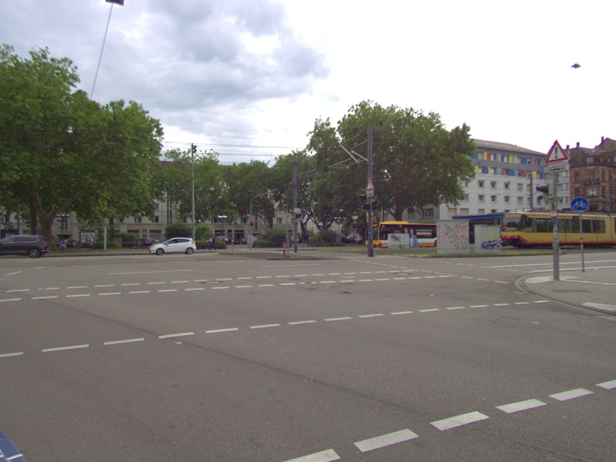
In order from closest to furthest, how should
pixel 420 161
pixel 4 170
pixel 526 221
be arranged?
pixel 4 170 → pixel 526 221 → pixel 420 161

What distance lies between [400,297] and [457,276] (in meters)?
6.27

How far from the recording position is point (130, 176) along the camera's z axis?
38.5 m

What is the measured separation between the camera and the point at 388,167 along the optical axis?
56923 mm

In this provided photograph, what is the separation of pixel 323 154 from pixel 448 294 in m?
56.0

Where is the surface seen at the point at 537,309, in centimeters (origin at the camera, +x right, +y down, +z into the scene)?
(490, 164, 858)

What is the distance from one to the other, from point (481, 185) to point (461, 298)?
78.1 meters

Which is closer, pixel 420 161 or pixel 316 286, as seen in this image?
pixel 316 286

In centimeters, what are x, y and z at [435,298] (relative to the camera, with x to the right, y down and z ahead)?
(312, 162, 972)

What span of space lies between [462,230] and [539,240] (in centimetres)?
1758

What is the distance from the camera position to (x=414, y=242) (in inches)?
1765

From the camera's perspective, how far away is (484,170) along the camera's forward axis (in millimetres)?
80434

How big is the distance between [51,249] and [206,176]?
41.5m

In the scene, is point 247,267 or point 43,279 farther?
point 247,267

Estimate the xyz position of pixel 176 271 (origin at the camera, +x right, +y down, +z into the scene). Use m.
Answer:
(-5.55, 1.66, 16.23)

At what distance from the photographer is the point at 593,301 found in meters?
9.68

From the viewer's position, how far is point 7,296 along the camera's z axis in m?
9.51

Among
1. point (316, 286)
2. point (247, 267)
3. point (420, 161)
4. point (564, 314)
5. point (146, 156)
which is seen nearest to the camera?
point (564, 314)

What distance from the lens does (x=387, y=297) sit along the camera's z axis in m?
9.79

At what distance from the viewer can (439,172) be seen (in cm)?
5053

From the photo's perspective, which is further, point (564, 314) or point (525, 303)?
point (525, 303)

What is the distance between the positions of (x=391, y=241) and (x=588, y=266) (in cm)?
1818

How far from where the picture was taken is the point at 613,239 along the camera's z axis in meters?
41.9
